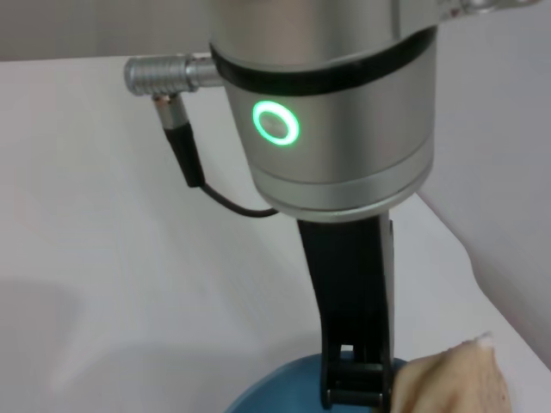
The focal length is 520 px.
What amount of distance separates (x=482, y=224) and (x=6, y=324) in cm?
40.6

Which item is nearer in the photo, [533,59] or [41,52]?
[533,59]

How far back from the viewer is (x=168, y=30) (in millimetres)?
750

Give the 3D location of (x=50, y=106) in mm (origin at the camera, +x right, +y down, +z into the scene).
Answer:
(-215, -94, 489)

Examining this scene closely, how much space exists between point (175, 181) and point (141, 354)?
0.536 feet

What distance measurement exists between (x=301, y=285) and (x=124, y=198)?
165 millimetres

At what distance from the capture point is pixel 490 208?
1.595 ft

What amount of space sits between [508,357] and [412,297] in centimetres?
8.9

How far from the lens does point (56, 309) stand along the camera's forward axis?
36.4cm

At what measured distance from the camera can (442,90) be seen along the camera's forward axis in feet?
1.63

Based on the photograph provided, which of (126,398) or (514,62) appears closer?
(126,398)

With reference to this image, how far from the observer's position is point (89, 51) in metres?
0.72

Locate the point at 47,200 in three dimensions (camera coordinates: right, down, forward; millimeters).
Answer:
(-186, -5, 418)

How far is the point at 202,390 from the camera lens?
35.1 cm

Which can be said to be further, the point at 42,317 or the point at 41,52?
the point at 41,52

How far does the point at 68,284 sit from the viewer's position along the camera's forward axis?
378mm

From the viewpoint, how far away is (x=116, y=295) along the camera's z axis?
1.249 ft
